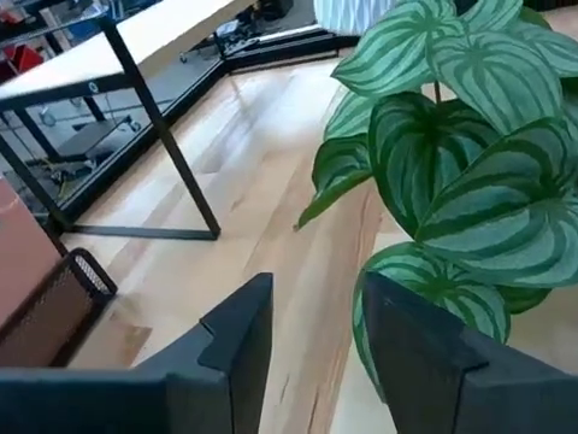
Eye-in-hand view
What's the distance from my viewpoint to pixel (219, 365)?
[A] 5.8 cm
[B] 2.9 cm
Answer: A
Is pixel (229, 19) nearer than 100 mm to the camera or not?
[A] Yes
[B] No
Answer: B
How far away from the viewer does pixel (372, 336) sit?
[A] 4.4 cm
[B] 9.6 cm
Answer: B
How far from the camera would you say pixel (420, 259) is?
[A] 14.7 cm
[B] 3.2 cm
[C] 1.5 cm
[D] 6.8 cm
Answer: A
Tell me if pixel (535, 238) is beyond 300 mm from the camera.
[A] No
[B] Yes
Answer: A
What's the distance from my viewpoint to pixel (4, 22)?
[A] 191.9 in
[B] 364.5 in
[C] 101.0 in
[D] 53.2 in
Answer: C
